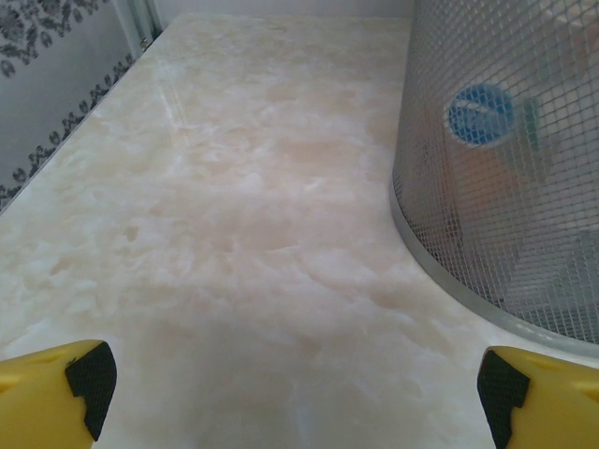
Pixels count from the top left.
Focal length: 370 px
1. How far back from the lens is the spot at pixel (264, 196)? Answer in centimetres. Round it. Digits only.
27
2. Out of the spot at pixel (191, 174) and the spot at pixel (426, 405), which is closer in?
spot at pixel (426, 405)
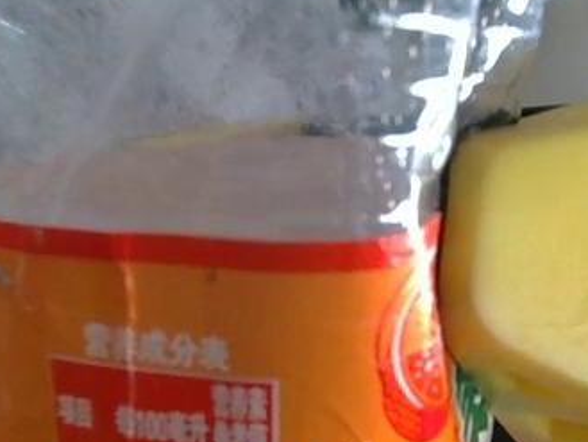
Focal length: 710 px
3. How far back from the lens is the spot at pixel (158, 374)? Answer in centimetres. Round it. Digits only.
5
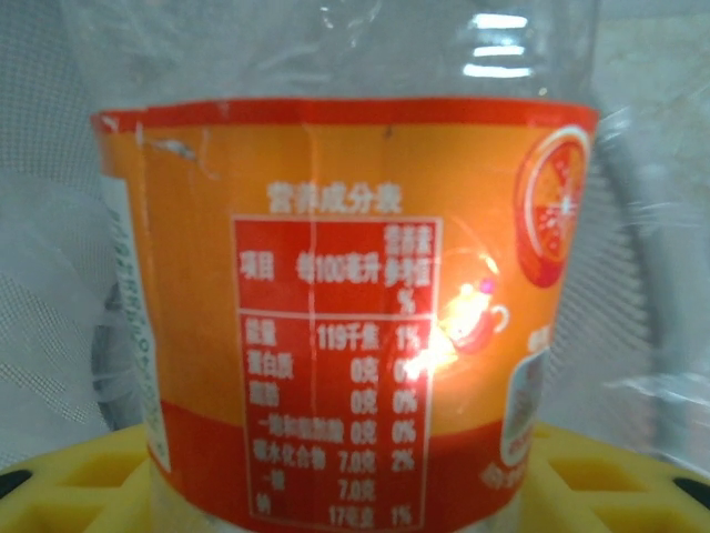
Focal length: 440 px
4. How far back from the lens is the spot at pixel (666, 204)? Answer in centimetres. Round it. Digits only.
47
